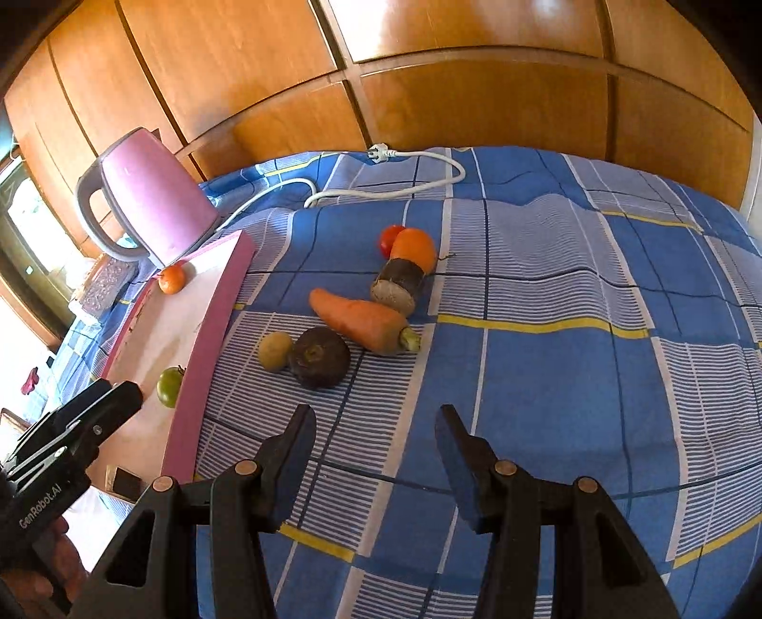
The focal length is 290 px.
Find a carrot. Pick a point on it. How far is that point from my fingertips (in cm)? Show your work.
Where the fingertips would meet: pixel (377, 412), depth ≈ 12.9 cm
Carrot: pixel (376, 327), depth ≈ 17.4 cm
Ahead = object depth − fingertip depth = 17.4 − 12.9 = 4.5 cm
Right of the fingertips ≈ 0.0 cm
Down from the fingertips ≈ -3.9 cm
Straight-line distance = √(ahead² + right² + down²) = √(4.5² + 0.0² + (-3.9)²) = 6.0 cm
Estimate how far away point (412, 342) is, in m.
0.166
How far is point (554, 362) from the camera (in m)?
0.149
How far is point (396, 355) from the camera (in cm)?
18.5
